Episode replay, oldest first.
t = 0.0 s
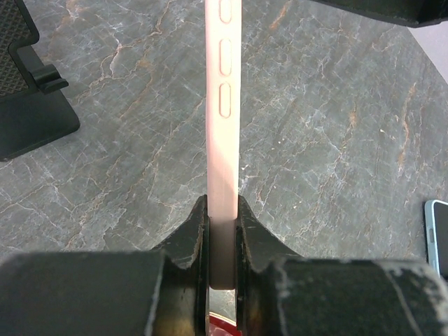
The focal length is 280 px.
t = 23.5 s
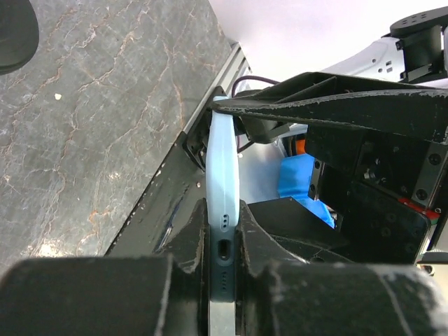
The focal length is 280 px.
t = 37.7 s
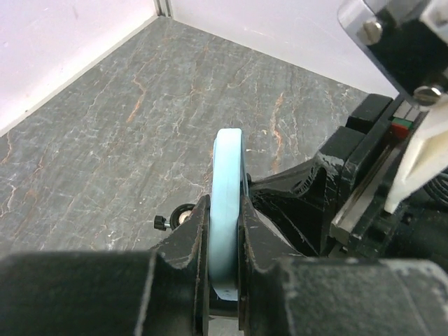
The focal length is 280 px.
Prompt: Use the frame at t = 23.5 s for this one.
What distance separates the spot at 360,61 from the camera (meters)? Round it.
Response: 0.41

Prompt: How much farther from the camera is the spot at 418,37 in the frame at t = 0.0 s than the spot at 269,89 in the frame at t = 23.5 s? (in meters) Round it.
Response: 0.32

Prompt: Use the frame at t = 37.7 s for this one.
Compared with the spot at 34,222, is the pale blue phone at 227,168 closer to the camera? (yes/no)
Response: Yes.

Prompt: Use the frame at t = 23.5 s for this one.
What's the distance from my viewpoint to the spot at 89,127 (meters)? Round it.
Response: 0.31

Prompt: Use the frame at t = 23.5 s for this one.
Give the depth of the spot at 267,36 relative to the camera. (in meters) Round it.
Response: 0.69

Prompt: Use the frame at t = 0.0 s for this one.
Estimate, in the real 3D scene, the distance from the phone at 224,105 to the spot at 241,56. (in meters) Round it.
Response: 0.27

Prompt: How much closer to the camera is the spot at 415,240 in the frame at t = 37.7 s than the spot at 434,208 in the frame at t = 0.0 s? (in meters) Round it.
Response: 0.29

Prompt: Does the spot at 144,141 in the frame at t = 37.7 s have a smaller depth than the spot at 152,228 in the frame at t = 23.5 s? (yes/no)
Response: No.

